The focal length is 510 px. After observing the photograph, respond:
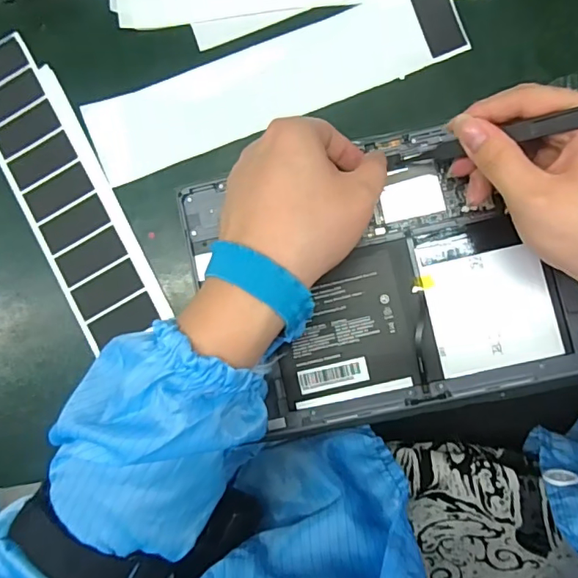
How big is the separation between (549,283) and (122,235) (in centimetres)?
28.6

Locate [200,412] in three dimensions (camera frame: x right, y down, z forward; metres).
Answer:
(-0.039, 0.055, 0.232)

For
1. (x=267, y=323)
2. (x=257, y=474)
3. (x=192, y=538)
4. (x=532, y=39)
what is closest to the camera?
(x=267, y=323)

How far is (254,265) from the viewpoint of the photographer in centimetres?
23.9

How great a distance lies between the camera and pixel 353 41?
0.347 meters

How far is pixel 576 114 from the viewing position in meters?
0.232

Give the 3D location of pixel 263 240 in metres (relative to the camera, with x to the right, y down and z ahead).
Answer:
(-0.012, -0.023, 0.243)

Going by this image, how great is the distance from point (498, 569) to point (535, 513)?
0.153 feet

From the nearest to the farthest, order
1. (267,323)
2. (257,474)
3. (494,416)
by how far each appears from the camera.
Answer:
(267,323), (257,474), (494,416)

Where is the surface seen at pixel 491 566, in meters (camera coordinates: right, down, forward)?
(0.112, 0.153, 0.281)

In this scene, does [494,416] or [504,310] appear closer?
[504,310]

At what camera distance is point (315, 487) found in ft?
1.098

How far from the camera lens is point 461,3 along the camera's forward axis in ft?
1.109

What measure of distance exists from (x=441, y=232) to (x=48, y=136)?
0.288 meters

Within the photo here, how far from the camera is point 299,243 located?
24.3cm

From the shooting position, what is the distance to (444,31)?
33.9 centimetres

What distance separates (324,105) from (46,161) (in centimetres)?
20.5

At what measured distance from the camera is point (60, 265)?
1.223 ft

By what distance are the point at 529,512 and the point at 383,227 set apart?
19.5cm

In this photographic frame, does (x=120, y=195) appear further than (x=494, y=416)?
No

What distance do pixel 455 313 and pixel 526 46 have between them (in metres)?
0.191

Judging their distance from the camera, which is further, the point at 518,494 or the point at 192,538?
the point at 518,494

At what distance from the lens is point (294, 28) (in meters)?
0.354
